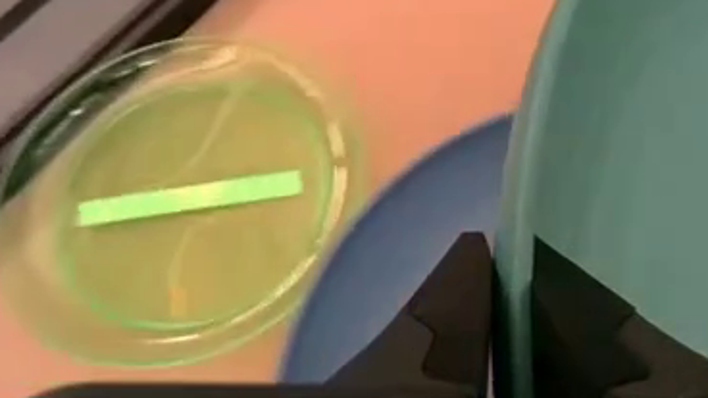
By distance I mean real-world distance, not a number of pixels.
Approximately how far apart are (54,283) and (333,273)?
4.64 inches

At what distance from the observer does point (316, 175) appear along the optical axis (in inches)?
10.90

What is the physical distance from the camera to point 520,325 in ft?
0.264

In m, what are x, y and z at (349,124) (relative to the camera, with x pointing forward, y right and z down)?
(0.286, -0.002, -0.035)

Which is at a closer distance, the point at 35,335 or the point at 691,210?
the point at 691,210

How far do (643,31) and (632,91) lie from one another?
0.043ft

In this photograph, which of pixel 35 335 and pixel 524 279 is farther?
pixel 35 335

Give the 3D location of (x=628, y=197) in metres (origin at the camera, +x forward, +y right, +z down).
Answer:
(0.119, 0.055, 0.000)

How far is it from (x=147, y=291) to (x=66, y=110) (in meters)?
0.102

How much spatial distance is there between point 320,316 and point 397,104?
0.107 meters

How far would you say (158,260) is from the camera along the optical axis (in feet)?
0.886

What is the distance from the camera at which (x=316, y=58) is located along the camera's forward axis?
30.6cm

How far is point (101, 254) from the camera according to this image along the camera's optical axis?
27.5 centimetres

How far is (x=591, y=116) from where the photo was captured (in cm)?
11.7

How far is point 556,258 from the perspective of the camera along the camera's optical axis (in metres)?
0.091

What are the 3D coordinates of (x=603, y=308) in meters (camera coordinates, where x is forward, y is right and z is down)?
(0.073, 0.030, 0.013)

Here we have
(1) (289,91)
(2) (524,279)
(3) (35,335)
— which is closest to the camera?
(2) (524,279)

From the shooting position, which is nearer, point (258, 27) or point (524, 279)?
point (524, 279)

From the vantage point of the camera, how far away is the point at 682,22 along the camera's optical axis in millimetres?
124

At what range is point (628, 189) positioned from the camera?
119 millimetres

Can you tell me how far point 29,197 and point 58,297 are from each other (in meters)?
0.051

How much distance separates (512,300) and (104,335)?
212 millimetres

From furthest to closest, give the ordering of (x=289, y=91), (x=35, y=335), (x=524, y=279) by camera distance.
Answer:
(x=289, y=91) > (x=35, y=335) > (x=524, y=279)
